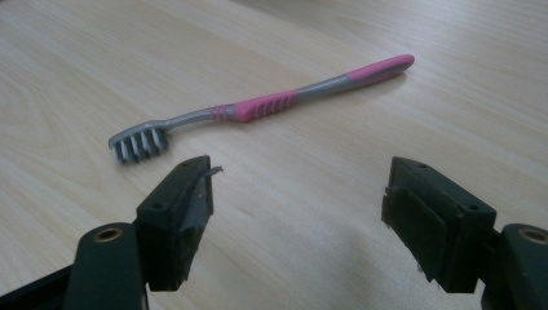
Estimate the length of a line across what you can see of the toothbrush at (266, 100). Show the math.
Real span ≈ 18.0 cm
Opposite edges: (112, 151), (406, 54)
Span in the image = √((406 − 112)² + (151 − 54)²) = 310 px
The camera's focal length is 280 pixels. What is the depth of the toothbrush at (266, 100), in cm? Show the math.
Distance from the camera = focal length × real span / span in the image = 280 × 18.0 / 310 = 16.3 cm
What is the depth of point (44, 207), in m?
0.142
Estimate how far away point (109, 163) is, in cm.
15.4
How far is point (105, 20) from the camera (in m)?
0.226
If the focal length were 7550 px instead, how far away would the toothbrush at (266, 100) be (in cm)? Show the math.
Distance from the camera = focal length × real span / span in the image = 7550 × 18.0 / 310 = 438.4 cm
